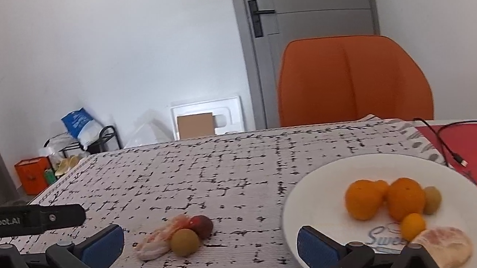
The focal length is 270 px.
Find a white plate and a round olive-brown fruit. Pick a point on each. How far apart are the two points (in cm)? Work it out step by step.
White plate: pixel (311, 183), depth ≈ 25.7 cm
Round olive-brown fruit: pixel (185, 242), depth ≈ 24.5 cm
Gap across the image ≈ 13.4 cm
Depth gap = 25.7 - 24.5 = 1.2 cm
Straight-line distance = √(gap across the image² + depth gap²) = √(13.4² + 1.2²) = 13.5 cm
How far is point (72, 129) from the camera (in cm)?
178.1
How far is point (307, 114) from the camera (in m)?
0.646
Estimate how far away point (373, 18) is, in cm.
127.7
